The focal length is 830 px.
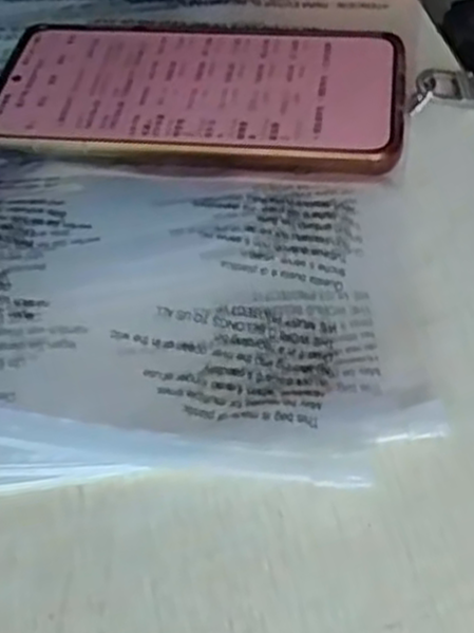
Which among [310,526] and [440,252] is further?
[440,252]

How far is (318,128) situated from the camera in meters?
0.300

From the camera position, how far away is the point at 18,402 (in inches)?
9.49

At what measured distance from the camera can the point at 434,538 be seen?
217mm

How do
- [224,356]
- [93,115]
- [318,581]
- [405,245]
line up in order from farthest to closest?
[93,115] > [405,245] > [224,356] > [318,581]

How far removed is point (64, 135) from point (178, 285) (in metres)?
0.086

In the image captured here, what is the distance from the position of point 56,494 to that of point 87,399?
0.028m

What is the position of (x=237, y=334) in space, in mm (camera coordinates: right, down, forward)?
(0, 5, 251)

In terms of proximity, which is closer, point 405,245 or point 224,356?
point 224,356

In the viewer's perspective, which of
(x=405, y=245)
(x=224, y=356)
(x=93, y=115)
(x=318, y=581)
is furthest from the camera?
(x=93, y=115)

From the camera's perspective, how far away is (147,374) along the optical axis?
24.5 centimetres

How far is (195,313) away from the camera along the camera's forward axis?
0.832ft

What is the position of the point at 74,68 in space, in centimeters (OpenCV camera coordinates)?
(-6.6, -10.1, 33.2)

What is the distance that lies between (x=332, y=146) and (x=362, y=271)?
2.19 inches

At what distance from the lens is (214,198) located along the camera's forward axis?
27.9 centimetres

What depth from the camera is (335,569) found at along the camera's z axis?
0.710 feet

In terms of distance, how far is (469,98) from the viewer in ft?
1.027

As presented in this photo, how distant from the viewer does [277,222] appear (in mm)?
269

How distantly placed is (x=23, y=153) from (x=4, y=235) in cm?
5.3

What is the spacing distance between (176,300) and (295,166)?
0.073 metres

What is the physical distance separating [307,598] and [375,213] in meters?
0.126

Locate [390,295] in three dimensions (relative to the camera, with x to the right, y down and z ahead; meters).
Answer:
(0.049, -0.007, 0.260)
